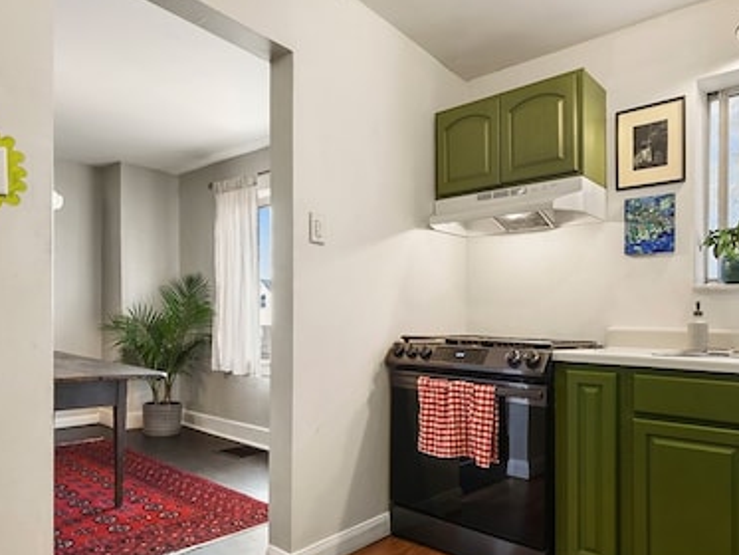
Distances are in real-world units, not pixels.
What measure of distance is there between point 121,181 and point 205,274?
1.15 meters

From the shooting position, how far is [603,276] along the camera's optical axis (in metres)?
2.54

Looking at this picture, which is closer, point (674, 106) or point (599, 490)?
point (599, 490)

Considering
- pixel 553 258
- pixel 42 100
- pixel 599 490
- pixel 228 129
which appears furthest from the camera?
pixel 228 129

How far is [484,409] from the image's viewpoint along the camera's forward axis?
2.09 metres

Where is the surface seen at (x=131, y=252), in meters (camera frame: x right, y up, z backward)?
(-2.24, 0.22, -5.14)

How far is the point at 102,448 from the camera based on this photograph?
13.7 feet

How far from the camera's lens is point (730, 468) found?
158 centimetres

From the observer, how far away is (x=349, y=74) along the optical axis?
96.1 inches

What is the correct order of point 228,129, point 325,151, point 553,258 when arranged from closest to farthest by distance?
point 325,151 → point 553,258 → point 228,129

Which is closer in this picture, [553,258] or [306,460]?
[306,460]

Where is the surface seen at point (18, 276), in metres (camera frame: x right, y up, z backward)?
(-0.93, 0.00, -1.45)

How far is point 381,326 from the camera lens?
8.28 feet

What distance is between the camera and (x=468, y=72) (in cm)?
308

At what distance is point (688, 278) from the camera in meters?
2.27

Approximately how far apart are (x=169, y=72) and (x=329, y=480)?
8.25ft

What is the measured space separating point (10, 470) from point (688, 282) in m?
2.56

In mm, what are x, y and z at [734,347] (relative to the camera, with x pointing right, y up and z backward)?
(1544, -300, -2118)

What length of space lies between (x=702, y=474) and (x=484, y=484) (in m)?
0.80

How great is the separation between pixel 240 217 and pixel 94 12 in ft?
7.01

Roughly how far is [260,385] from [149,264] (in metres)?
1.81

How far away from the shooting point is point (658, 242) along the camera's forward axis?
2.36m

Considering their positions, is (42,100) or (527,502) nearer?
(42,100)
